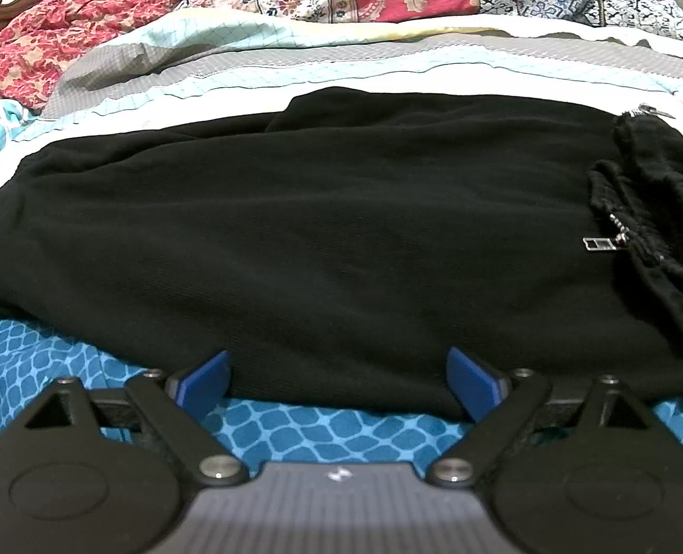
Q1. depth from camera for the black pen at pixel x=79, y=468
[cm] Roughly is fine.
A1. I can't tell, because I don't see any black pen.

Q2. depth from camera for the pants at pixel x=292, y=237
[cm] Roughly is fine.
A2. From where the picture was taken, the pants at pixel x=292, y=237 is about 18 centimetres away.

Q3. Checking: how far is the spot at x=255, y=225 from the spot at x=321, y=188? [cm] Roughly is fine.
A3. The direct distance between the spot at x=255, y=225 and the spot at x=321, y=188 works out to 4 centimetres.

